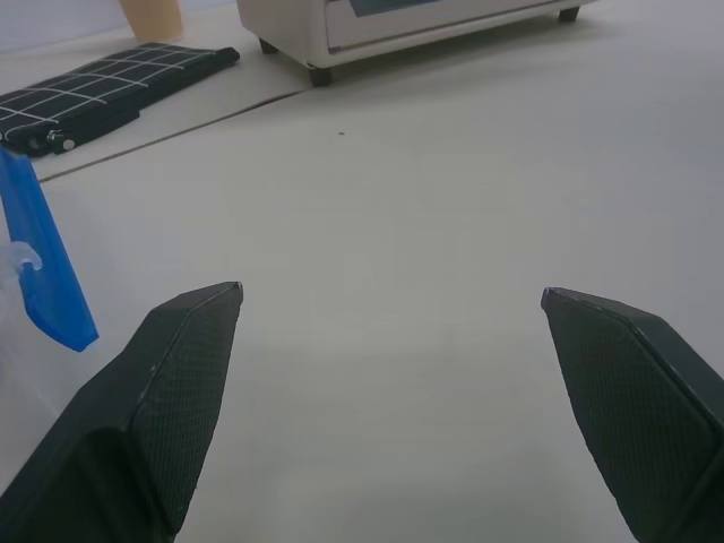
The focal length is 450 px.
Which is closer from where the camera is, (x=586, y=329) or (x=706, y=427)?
(x=706, y=427)

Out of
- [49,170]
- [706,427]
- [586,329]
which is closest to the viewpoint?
[706,427]

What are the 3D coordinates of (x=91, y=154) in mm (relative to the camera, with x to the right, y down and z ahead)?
(-179, -79, 292)

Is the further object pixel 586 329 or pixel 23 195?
pixel 23 195

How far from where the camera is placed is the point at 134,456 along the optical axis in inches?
2.27

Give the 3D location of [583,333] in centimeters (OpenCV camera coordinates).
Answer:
(4.2, 1.1, 8.5)

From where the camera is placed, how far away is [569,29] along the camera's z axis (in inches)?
16.09

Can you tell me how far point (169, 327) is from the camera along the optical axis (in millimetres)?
70

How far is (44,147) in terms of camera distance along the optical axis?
286 mm

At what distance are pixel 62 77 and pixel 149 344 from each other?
1.317ft

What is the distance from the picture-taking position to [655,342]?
0.068 metres

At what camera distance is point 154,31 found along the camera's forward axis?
1.633 ft

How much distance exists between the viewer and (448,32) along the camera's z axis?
1.106 feet

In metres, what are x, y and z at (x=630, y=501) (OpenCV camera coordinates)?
(0.043, 0.036, 0.070)

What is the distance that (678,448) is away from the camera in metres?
0.061

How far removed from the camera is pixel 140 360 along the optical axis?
64 millimetres

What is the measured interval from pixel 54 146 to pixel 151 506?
304mm

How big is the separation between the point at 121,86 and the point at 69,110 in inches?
1.92

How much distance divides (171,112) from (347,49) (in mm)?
140

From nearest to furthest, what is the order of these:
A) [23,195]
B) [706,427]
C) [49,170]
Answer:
[706,427]
[23,195]
[49,170]

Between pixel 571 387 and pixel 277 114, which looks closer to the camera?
pixel 571 387

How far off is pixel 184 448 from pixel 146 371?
1.6cm

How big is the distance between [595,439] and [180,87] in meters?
0.388
